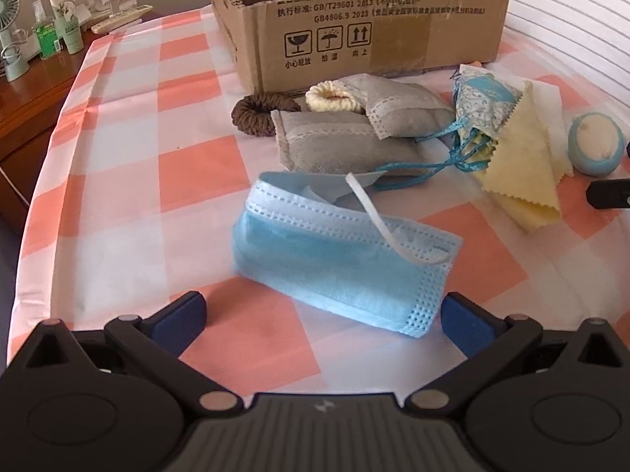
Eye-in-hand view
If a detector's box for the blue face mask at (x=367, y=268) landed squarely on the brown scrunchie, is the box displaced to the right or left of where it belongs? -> left
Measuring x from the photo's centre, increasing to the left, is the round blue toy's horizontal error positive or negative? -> negative
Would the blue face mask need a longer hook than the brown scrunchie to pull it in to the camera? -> no
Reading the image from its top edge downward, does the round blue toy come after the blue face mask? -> no
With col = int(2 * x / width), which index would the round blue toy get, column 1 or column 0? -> column 1
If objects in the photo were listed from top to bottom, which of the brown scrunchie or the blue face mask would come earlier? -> the brown scrunchie
